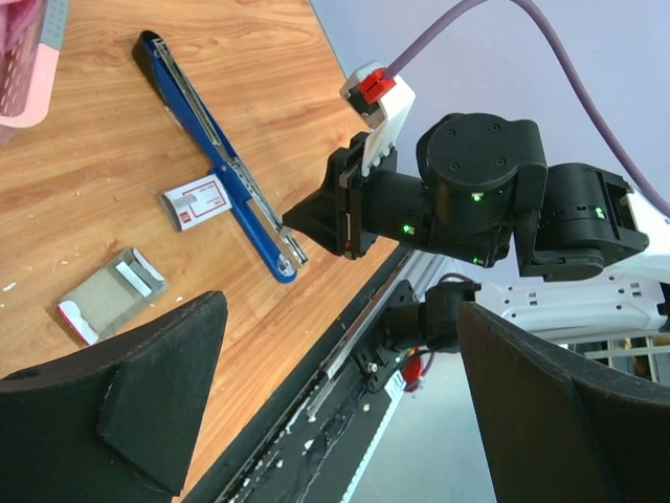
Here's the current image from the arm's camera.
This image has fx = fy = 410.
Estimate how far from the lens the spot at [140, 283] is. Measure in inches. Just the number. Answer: 13.3
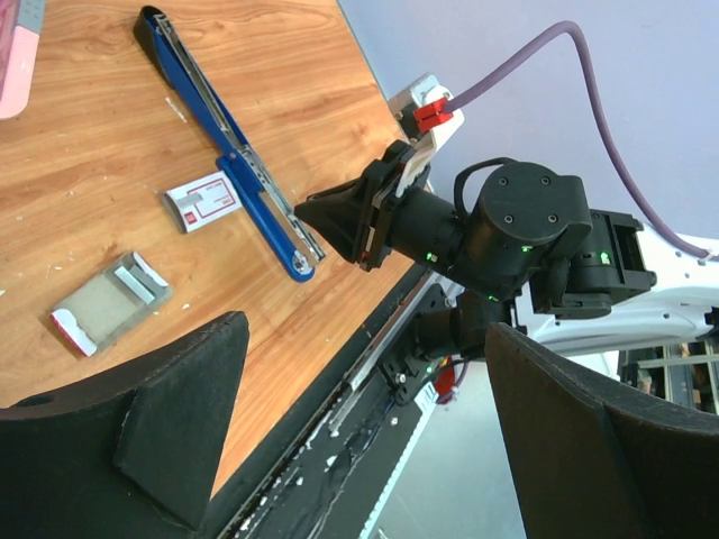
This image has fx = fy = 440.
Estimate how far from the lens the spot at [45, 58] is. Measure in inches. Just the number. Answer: 13.1
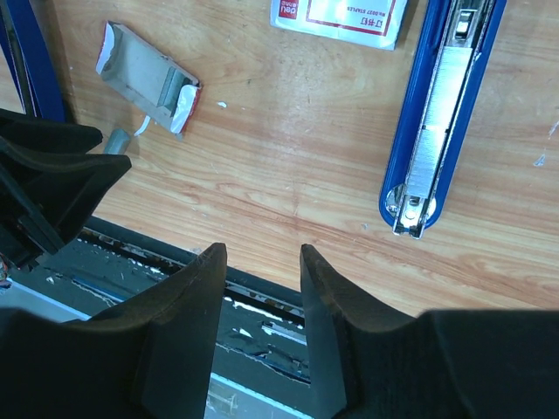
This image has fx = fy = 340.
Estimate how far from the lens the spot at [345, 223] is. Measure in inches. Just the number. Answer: 9.3
